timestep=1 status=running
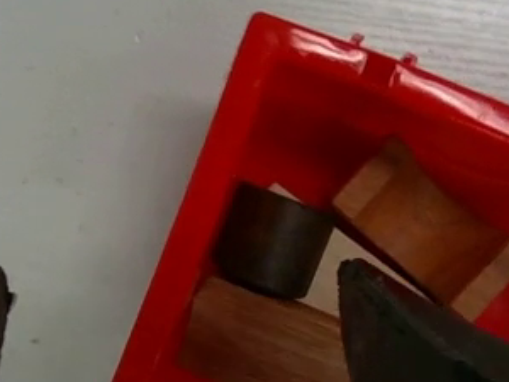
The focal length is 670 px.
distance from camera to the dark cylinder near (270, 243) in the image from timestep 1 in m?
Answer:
0.220 m
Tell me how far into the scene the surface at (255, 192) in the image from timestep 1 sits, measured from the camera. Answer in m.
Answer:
0.222 m
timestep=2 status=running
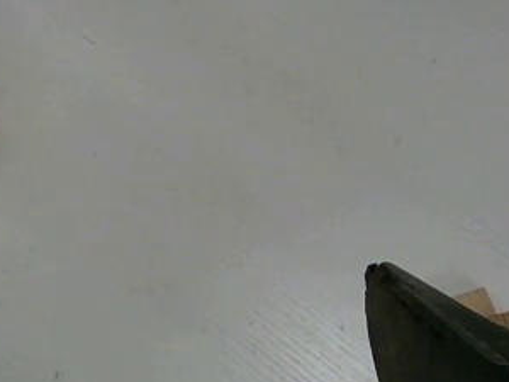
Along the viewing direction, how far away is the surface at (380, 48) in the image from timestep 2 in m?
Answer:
0.443 m
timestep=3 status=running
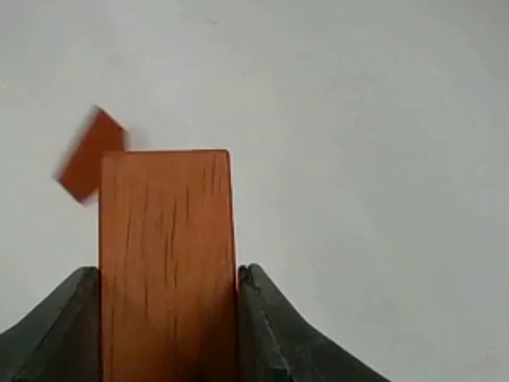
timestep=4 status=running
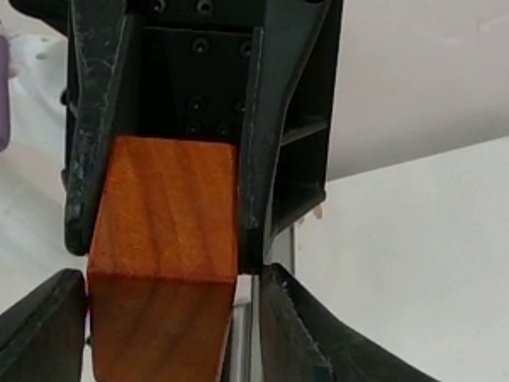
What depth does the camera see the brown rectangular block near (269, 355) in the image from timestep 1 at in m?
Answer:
0.209 m
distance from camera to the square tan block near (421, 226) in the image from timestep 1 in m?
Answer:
0.223 m
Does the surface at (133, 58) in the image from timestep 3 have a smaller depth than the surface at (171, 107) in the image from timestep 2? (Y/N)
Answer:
N
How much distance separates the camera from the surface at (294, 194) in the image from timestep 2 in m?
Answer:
0.395 m
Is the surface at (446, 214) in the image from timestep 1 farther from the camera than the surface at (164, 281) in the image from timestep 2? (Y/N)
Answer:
N
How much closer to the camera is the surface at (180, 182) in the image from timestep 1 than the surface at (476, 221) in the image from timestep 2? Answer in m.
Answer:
0.152 m
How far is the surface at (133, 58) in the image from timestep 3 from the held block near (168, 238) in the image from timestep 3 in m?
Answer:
0.378 m
